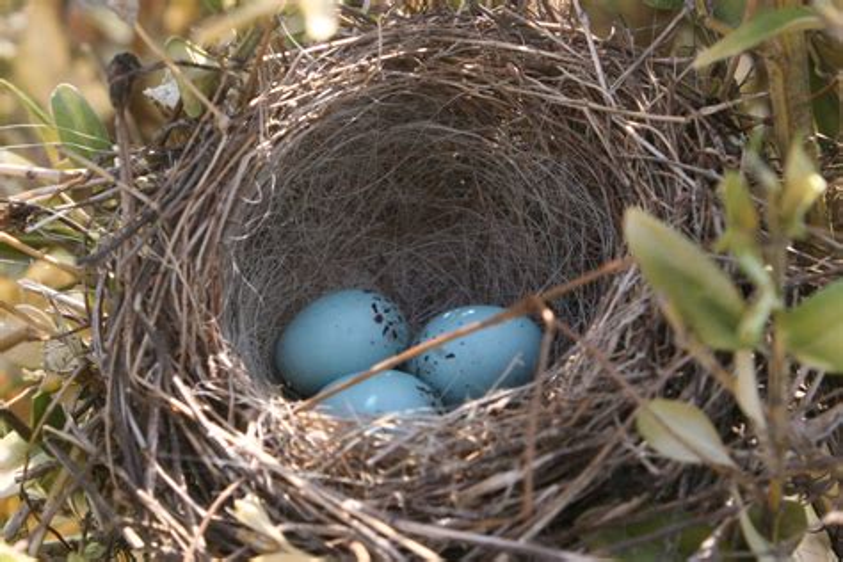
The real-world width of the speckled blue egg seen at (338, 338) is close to 1.2 centimetres.
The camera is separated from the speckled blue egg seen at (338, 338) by 29.6 centimetres.
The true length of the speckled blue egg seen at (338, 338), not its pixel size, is 2.0 centimetres.
